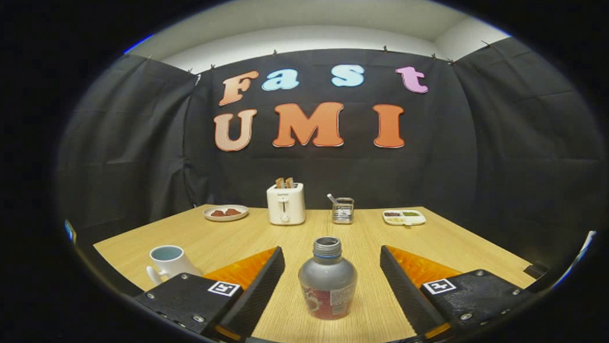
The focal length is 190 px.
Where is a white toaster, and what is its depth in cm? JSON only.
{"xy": [285, 203], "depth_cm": 72.0}
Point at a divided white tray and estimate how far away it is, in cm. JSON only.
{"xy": [404, 217], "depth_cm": 75.5}
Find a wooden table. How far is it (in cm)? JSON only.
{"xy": [461, 240], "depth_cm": 49.7}
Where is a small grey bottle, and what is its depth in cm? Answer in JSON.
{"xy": [327, 281], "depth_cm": 19.5}
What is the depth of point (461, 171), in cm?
91.8
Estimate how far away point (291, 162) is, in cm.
100.3
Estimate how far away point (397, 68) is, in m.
0.898
